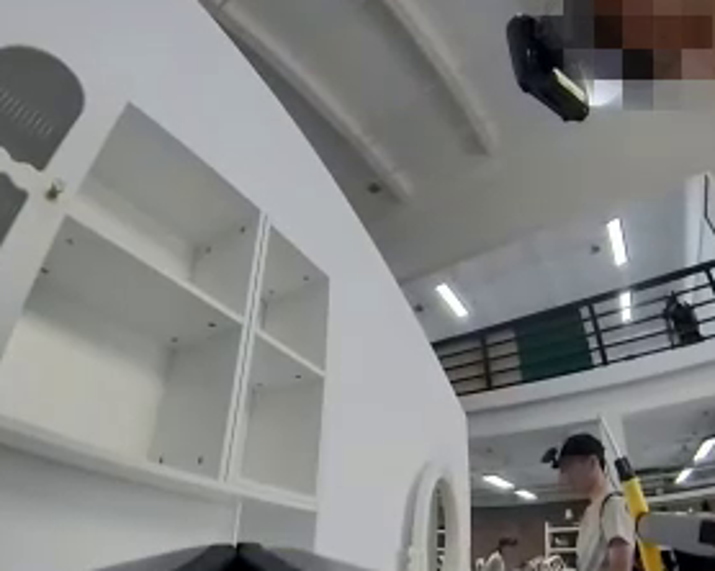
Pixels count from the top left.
the spot at pixel <495, 217> to the spot at pixel <65, 569> dist (feet)	18.5
the spot at pixel <217, 181> depth (feet)	2.7
the spot at pixel <546, 150> camera range (feet)	17.7
the spot at pixel <268, 407>–the spot at pixel <546, 150> distance (feet)	18.6
depth at the spot at pixel <65, 569> (feet)	1.5
3D dist the spot at pixel <533, 343> to the spot at pixel <217, 181> (feet)	14.4
